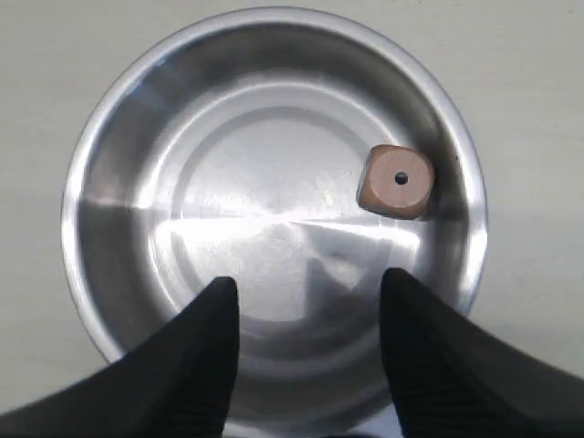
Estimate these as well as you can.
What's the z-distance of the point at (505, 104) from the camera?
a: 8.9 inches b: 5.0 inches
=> a
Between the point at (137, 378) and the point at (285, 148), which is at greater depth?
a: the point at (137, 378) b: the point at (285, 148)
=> b
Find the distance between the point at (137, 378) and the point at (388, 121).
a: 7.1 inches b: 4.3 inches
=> a
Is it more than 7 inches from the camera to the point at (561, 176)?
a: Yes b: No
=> a
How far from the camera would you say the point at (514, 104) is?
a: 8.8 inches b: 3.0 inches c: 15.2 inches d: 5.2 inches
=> a
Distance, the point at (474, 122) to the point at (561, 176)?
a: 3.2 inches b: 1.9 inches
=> b
